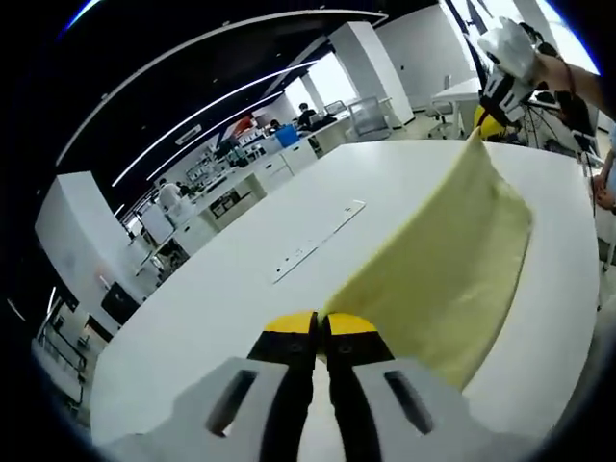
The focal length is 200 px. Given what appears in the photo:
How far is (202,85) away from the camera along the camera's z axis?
300.3cm

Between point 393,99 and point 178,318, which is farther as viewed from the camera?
point 393,99

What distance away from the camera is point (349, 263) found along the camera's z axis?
0.372m

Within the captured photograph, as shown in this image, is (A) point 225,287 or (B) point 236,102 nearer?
(A) point 225,287

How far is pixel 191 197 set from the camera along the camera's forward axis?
4539mm

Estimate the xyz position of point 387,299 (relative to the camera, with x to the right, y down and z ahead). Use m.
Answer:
(0.045, 0.047, 0.120)

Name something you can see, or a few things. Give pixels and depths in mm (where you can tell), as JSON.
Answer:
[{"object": "garment", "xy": [443, 260]}, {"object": "white table", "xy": [221, 289], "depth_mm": 505}, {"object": "thin white strip", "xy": [318, 241], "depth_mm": 478}]

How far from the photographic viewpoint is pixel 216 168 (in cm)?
544.2

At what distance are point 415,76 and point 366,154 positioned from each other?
15.772 feet

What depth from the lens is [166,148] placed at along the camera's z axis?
4.629 metres

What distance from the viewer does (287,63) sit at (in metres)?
4.314

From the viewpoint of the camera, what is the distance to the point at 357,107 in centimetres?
255.7

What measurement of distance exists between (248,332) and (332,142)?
3264 mm

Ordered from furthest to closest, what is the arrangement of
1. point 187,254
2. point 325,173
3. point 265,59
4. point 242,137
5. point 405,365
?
point 242,137 > point 265,59 > point 187,254 > point 325,173 > point 405,365

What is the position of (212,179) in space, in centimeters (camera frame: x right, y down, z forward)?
(-299.3, -133.7, 513.4)

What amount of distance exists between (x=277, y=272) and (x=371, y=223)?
0.237 meters

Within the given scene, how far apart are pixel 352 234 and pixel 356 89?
190.15 inches

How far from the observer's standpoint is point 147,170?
15.165ft
